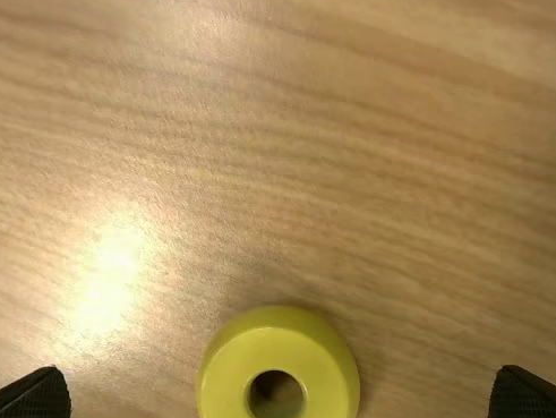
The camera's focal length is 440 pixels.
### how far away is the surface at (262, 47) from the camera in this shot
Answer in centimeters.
About 14.2 cm

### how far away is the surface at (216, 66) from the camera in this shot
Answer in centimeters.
About 14.3 cm

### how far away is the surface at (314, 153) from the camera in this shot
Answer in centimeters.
About 14.0 cm

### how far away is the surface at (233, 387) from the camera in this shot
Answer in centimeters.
About 12.3 cm

